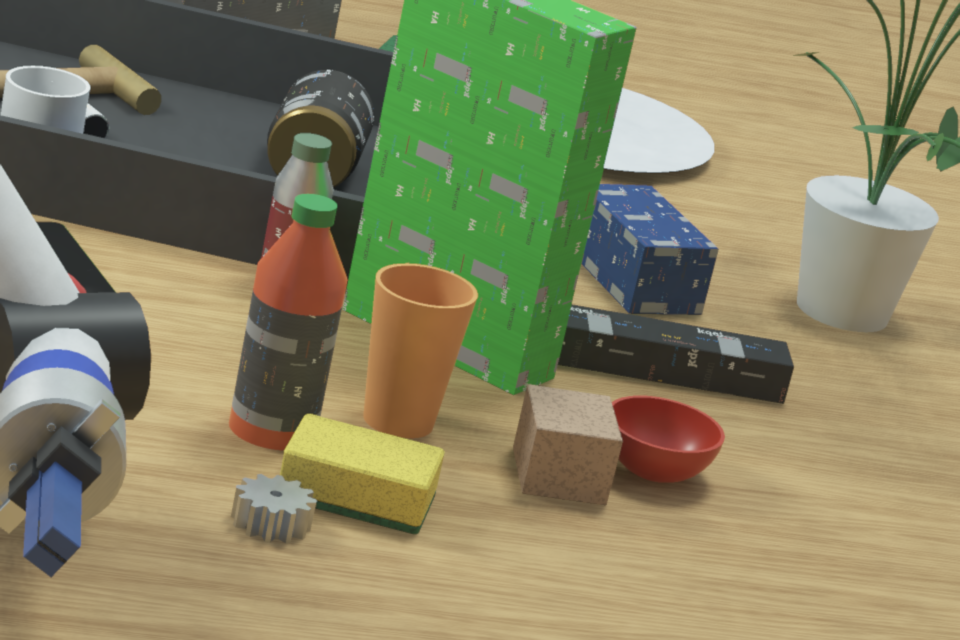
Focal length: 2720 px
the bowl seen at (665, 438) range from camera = 2.1 m.
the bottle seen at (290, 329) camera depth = 1.9 m.
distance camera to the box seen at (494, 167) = 2.1 m.
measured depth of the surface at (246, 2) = 2.7 m.
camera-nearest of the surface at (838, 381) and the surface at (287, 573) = The surface at (287, 573).
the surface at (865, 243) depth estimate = 2.3 m.
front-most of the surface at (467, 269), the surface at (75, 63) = The surface at (467, 269).
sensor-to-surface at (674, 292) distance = 2.3 m.
